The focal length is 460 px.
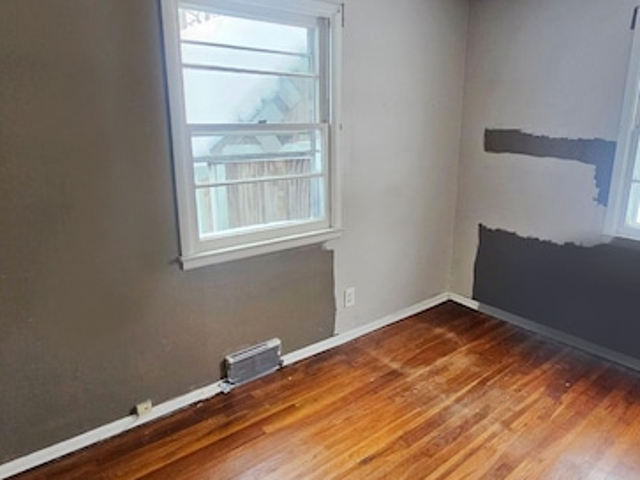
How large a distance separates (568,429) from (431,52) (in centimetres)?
237

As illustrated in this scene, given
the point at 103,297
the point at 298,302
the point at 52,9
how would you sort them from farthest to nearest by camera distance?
the point at 298,302
the point at 103,297
the point at 52,9

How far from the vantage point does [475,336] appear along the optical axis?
10.1ft

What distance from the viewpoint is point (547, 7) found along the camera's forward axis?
2676 mm

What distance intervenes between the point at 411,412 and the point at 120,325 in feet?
4.78

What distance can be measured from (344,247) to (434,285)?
3.44 ft

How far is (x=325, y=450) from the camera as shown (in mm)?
2079

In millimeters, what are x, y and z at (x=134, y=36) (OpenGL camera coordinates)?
(-753, 840, -1937)

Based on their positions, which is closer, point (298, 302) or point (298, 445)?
point (298, 445)

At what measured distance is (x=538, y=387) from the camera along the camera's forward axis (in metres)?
2.48

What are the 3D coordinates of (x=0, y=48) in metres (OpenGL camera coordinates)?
(-1.12, 0.68, -1.70)

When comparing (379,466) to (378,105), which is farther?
(378,105)

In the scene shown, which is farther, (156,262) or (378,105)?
(378,105)

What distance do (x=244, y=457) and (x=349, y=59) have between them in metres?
2.12

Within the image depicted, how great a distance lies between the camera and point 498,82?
3029mm

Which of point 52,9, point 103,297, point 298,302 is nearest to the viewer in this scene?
point 52,9

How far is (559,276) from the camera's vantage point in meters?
2.92

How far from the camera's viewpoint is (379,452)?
80.9 inches

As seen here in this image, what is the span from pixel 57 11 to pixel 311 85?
3.97 feet

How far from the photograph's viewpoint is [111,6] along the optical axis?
73.6 inches

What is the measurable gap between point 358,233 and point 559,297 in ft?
4.59

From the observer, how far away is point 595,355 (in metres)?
2.79

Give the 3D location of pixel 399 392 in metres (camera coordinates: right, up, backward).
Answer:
(0.44, -0.83, -2.49)
